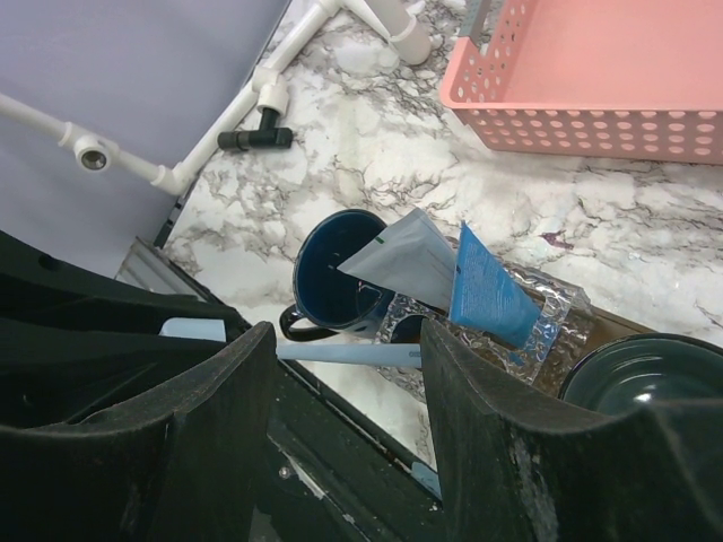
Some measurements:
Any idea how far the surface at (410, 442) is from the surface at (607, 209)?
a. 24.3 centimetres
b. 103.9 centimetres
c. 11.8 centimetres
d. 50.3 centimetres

a

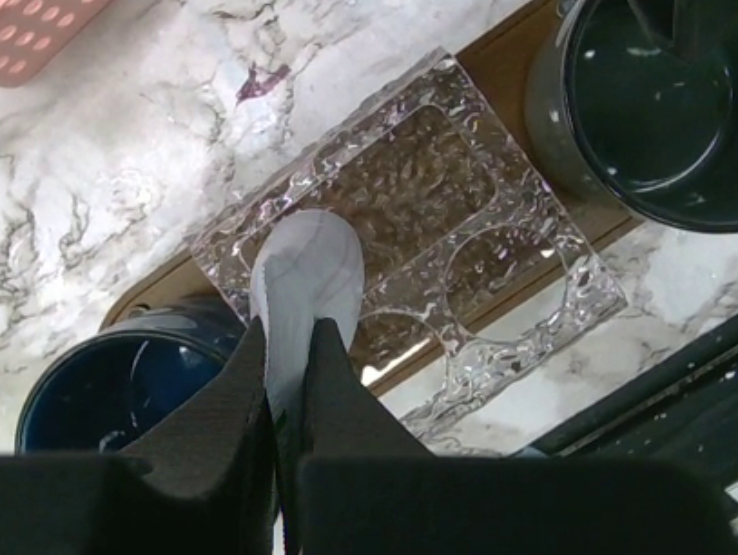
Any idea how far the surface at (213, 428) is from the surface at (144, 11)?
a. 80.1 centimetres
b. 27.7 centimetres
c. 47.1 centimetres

b

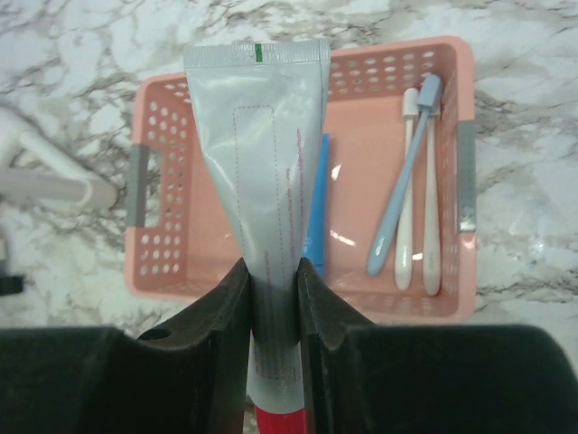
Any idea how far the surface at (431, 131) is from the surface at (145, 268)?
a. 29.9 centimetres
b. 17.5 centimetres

a

